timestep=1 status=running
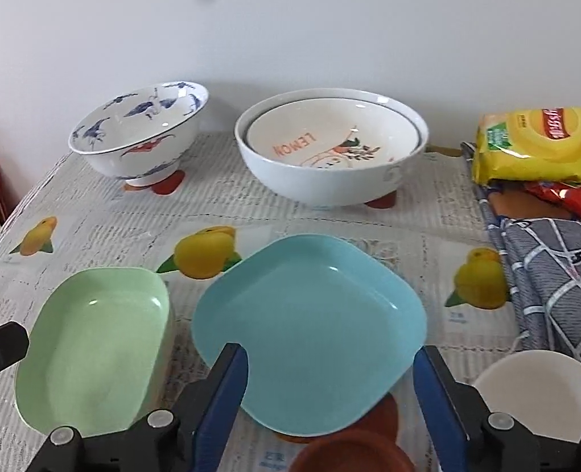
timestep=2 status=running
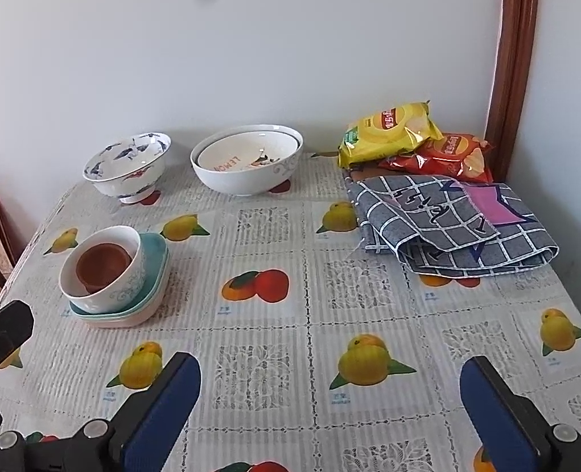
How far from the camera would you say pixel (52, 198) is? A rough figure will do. 753 mm.
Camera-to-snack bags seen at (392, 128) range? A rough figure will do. 558 mm.
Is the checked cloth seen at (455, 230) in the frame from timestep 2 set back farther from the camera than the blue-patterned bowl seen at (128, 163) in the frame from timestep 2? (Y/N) N.
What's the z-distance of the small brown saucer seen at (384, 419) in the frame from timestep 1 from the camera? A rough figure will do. 198 mm.
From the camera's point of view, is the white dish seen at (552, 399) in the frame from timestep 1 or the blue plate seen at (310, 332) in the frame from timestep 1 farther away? The blue plate.
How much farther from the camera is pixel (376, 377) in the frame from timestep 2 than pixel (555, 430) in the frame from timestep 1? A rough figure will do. 172 mm.
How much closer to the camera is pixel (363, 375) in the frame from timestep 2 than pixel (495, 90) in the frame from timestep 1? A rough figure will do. 63 mm.
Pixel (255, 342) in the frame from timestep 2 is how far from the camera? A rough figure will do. 368 mm.
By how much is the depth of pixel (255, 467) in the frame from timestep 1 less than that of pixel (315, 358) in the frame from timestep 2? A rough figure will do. 163 mm.
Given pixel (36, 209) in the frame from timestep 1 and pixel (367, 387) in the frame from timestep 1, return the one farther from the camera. Pixel (36, 209) in the frame from timestep 1.
